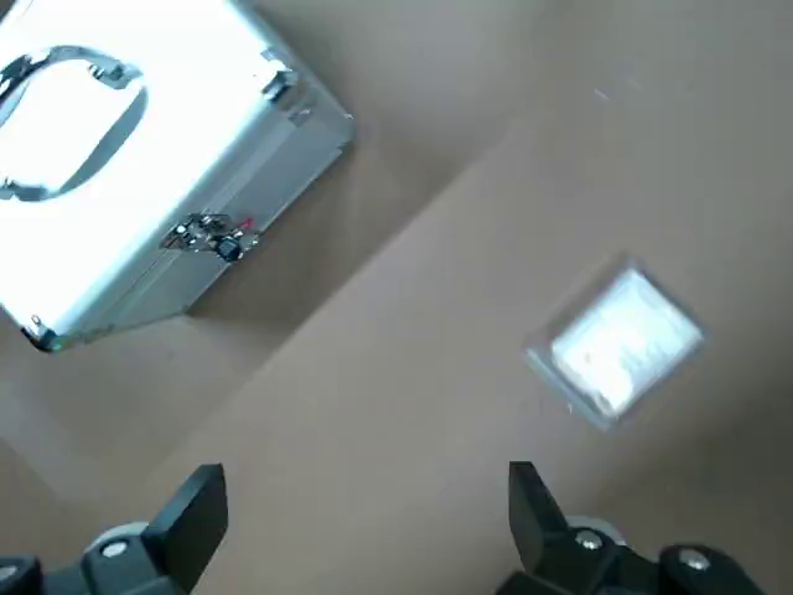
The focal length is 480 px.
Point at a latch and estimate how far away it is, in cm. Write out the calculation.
Location: (202, 232)
Edges: (207, 251), (215, 215)
Size in pixels = √((215 − 207)² + (251 − 215)²) = 37 px
Real size ≈ 2.6 cm
Distance from the camera = focal length × real size / size in pixels = 480 × 2.6 / 37 = 33.7 cm
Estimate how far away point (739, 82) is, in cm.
36.0
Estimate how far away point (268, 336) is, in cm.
45.2
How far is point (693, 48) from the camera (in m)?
0.36
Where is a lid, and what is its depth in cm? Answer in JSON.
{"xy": [193, 52], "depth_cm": 27.2}
